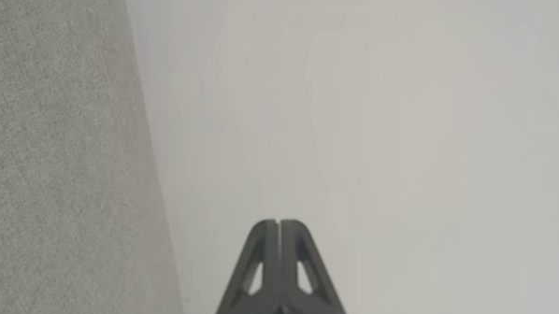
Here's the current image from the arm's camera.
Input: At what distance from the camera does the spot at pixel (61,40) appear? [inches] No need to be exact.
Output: 10 in.
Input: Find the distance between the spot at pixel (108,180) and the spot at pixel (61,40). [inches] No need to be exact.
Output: 4 in.
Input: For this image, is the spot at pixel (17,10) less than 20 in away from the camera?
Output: Yes.
